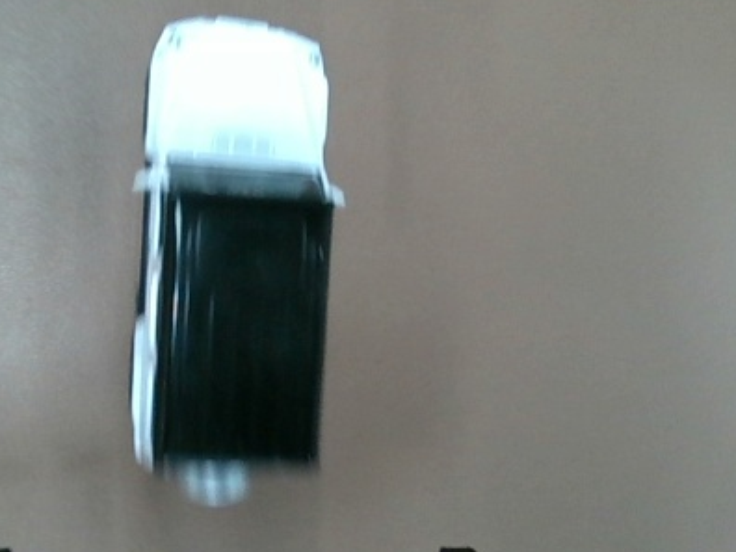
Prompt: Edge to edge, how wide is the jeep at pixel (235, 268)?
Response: 0.038 m

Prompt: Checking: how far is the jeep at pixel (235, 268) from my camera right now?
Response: 0.143 m

